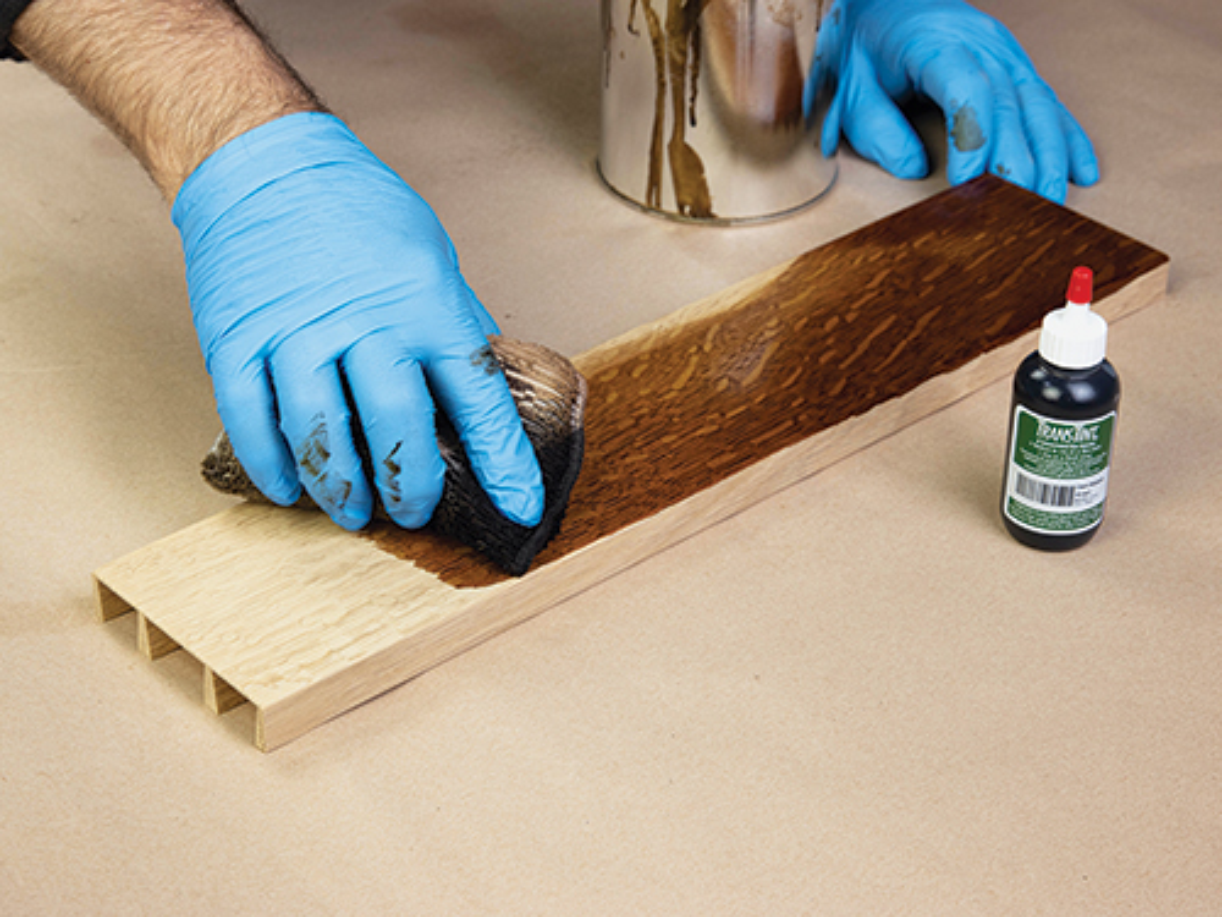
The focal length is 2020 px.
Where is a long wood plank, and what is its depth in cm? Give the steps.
Location: (646, 451)
Endpoints: (147, 649), (1130, 238)
Span in pixels = √((1130 − 147)² + (649 − 238)²) = 1065 px
True span ≈ 38.4 cm
Depth = focal length × true span ÷ span in pixels = 2020 × 38.4 ÷ 1065 = 72.8 cm
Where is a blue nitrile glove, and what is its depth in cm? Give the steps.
Location: (340, 324)
Endpoints: (228, 143), (526, 524)
Span in pixels = √((526 − 228)² + (524 − 143)²) = 484 px
True span ≈ 15.7 cm
Depth = focal length × true span ÷ span in pixels = 2020 × 15.7 ÷ 484 = 65.5 cm
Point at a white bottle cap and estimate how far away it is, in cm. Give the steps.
Location: (1074, 328)
Endpoints: (1069, 368), (1083, 267)
Span in pixels = √((1083 − 1069)² + (368 − 267)²) = 102 px
True span ≈ 3.2 cm
Depth = focal length × true span ÷ span in pixels = 2020 × 3.2 ÷ 102 = 63.4 cm
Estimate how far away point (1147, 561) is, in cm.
69.1
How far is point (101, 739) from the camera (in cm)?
62.8
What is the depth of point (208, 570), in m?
0.661
